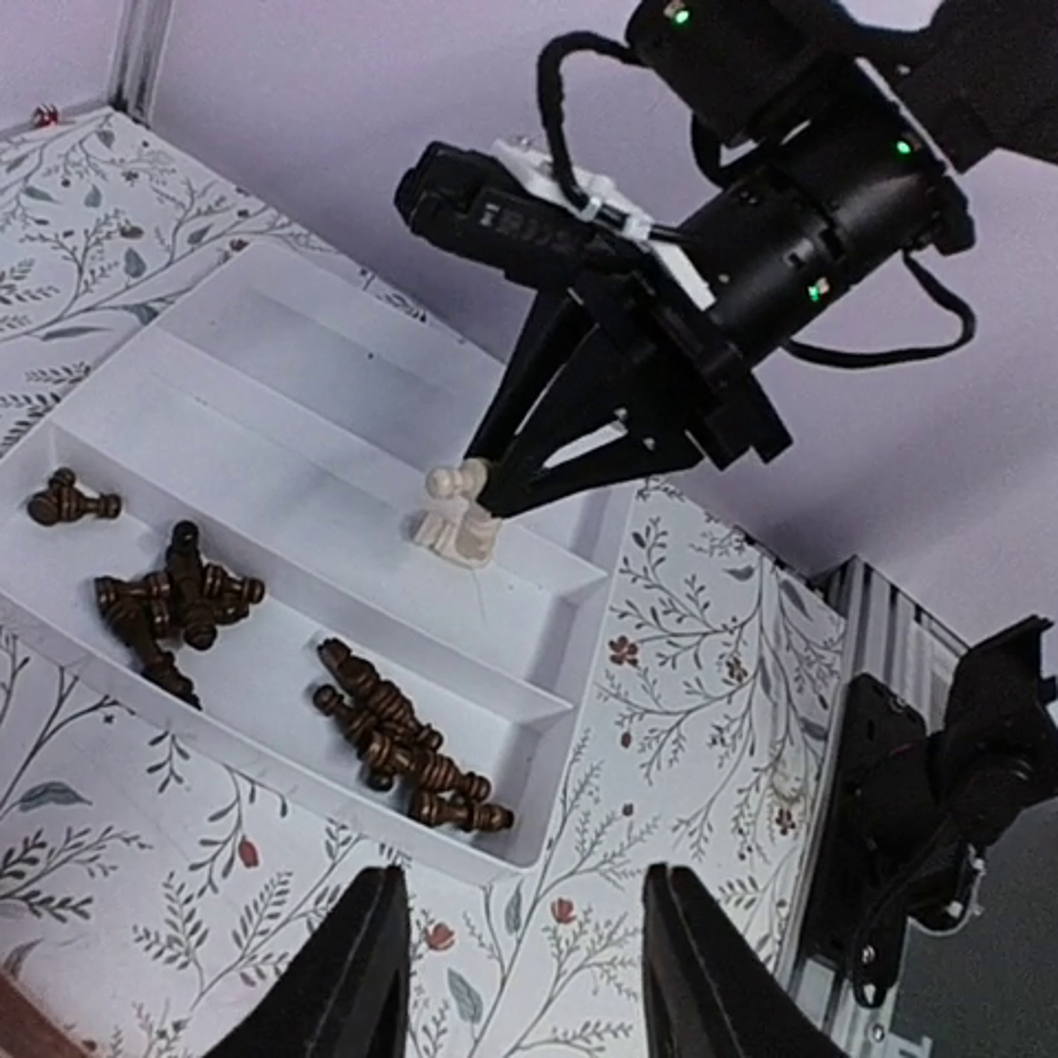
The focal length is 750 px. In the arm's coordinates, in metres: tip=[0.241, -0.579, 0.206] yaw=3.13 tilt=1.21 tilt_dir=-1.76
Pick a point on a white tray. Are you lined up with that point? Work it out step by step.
White tray: pixel (283, 413)
Spot straight below the gripper: (293, 988)
Gap right in the picture ≈ -0.054 m
Gap up in the picture ≈ 0.248 m
Picture right, in the arm's axes = (cos(yaw), sin(yaw)) = (cos(3.13), sin(3.13)) = (-1.000, 0.012)
Picture up, in the arm's axes = (-sin(yaw), cos(yaw)) = (-0.012, -1.000)
Move = gap right × picture right + gap up × picture up = -0.054 × (-1.000, 0.012) + 0.248 × (-0.012, -1.000) = (0.051, -0.249) m
Target = tip + move = (0.241, -0.579) + (0.051, -0.249) = (0.292, -0.828) m
Distance to move = √(0.051² + (-0.249)²) = 0.254 m
Lined up (within 0.02 m)? 0.254 ≥ 0.02, so no
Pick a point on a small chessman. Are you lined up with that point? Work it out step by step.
Small chessman: pixel (378, 717)
Spot straight below the gripper: (293, 988)
Gap right in the picture ≈ 0.018 m
Gap up in the picture ≈ 0.111 m
Picture right, in the arm's axes = (cos(yaw), sin(yaw)) = (cos(3.13), sin(3.13)) = (-1.000, 0.012)
Picture up, in the arm's axes = (-sin(yaw), cos(yaw)) = (-0.012, -1.000)
Move = gap right × picture right + gap up × picture up = 0.018 × (-1.000, 0.012) + 0.111 × (-0.012, -1.000) = (-0.019, -0.111) m
Target = tip + move = (0.241, -0.579) + (-0.019, -0.111) = (0.222, -0.690) m
Distance to move = √((-0.019)² + (-0.111)²) = 0.113 m
Lined up (within 0.02 m)? 0.113 ≥ 0.02, so no
